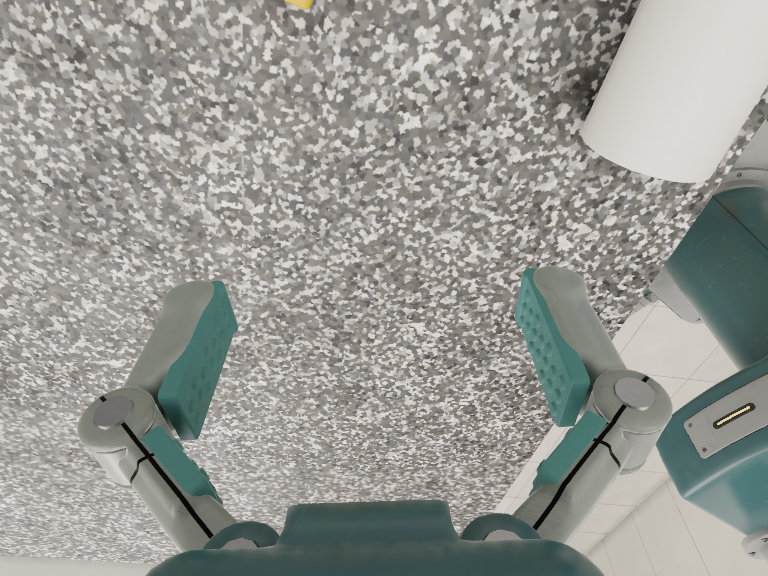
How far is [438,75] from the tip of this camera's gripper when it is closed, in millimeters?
238

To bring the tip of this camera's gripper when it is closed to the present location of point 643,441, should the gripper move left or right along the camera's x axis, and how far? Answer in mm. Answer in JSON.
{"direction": "right", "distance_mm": 47}

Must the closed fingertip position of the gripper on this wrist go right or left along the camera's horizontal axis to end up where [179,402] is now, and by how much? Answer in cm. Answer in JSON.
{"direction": "left", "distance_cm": 3.6}

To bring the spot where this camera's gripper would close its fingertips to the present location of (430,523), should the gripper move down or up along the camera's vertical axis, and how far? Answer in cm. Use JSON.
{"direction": "down", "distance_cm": 2.8}

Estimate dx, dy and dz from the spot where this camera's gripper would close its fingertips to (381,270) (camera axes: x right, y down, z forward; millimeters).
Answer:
(0, -17, 293)

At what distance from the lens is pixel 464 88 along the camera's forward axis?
1.037 feet

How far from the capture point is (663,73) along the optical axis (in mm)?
249

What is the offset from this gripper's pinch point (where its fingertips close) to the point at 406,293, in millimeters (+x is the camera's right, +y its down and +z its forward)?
(22, 3, 310)

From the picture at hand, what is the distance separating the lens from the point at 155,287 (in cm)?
42.2

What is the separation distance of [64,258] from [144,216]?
0.087m

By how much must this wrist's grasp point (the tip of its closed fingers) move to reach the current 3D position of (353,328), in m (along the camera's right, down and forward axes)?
(-0.026, 0.036, 0.337)

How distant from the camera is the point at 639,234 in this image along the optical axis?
393 millimetres

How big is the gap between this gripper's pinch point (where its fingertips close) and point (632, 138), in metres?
0.221

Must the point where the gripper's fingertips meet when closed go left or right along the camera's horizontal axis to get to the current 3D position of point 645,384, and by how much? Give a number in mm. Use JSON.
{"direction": "right", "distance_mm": 48}

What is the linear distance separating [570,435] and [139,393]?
0.250 feet

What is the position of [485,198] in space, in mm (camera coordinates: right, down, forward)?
(77, -68, 369)

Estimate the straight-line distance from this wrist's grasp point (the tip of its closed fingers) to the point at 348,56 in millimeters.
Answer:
234

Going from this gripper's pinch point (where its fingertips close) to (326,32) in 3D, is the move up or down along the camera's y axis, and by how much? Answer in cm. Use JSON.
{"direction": "up", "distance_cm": 15.6}

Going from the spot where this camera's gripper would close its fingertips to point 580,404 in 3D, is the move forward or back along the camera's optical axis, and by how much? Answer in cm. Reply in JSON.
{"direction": "back", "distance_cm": 2.7}

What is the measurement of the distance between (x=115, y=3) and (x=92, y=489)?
0.610m
